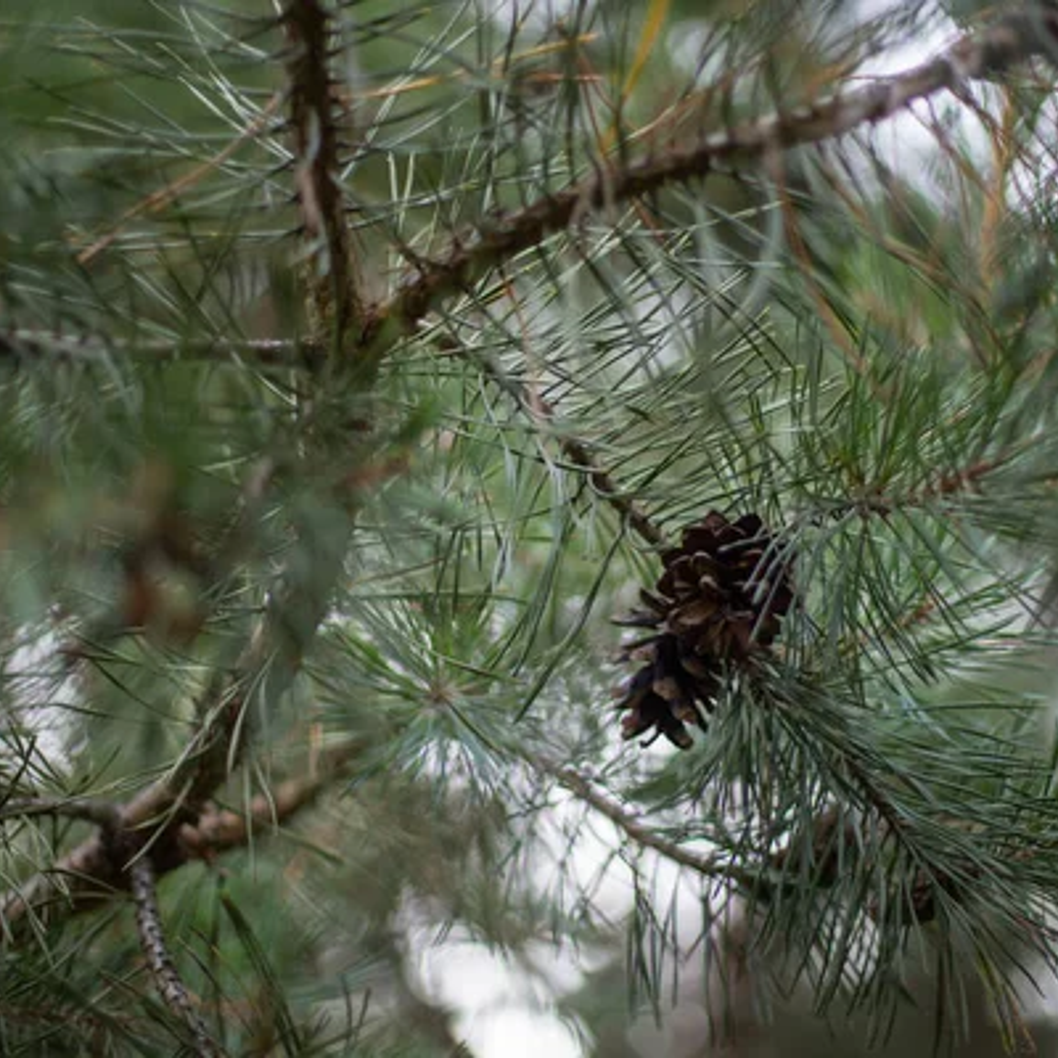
Estimate the pine cone near (702, 622)'s real width, not how big it looks in the image. (Unit: centimetres) No need to be exact.
3 cm
At what distance from the camera does the tree limb near (104, 871) appear (centimetres)? No need to be exact.
59 cm
How distant is the pine cone near (702, 622) from the tree limb near (104, 871) (centimetres)? No need to be exact.
19 cm
Report the longest visible dimension of the pine cone near (702, 622). (Unit: centimetres) No need to be exact.
6 cm
Please tell me the depth of the pine cone near (702, 622) as seen from the camera. (Unit: centimetres) No need to be exact.
52 cm
